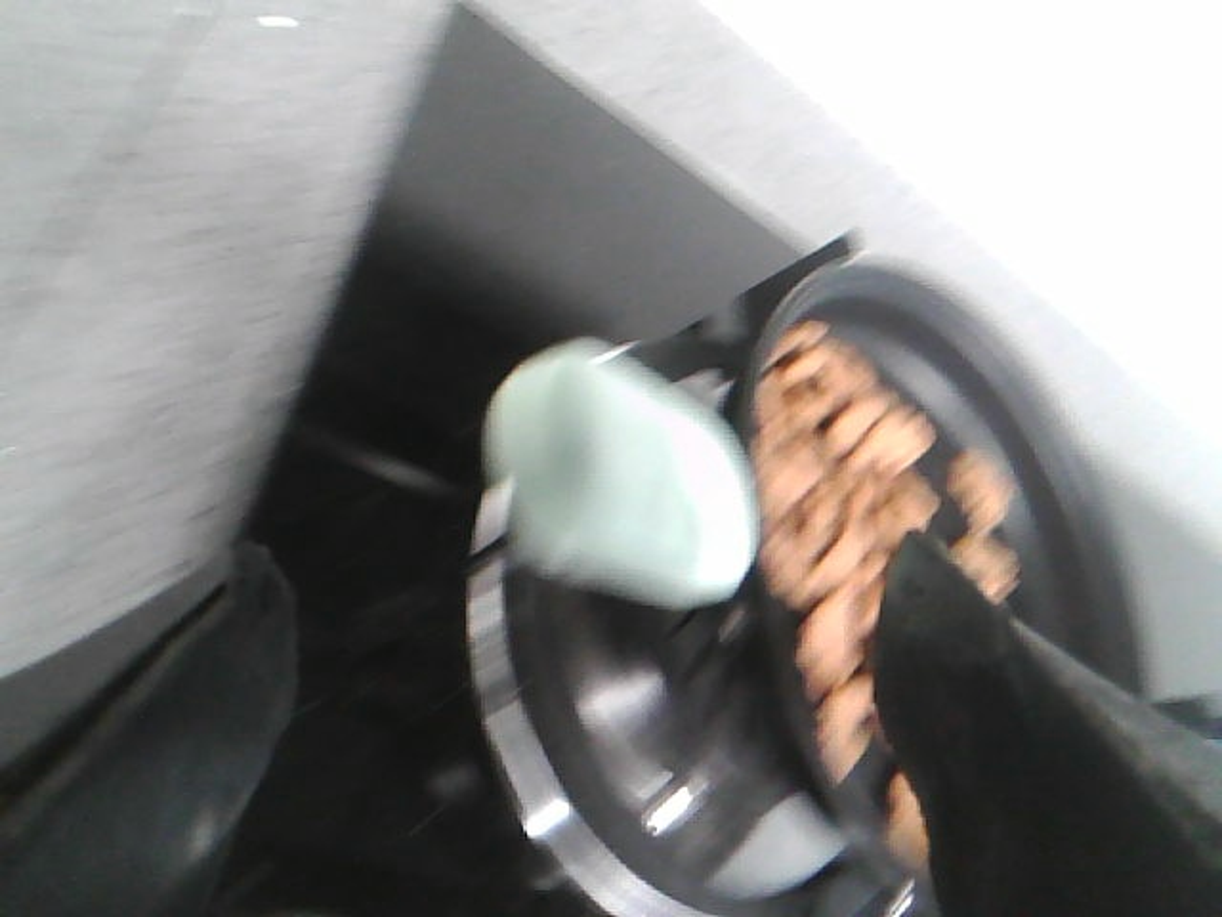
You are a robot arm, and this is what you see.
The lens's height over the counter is 22.0 cm.
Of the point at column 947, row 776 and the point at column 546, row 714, the point at column 546, row 714 is lower.
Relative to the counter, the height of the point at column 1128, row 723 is 18.5 cm.
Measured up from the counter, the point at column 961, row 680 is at 16.9 cm.
